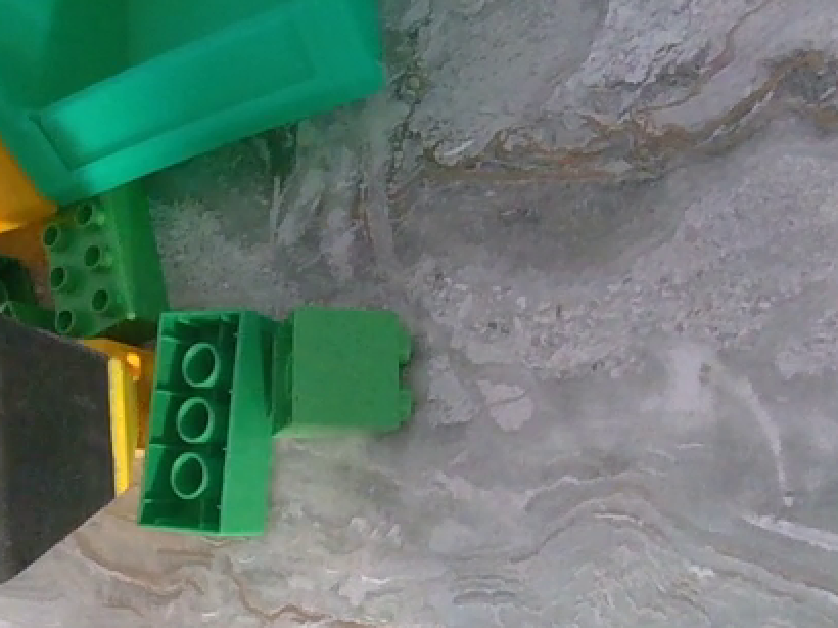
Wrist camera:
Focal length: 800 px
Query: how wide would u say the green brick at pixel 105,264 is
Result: 3.6 cm
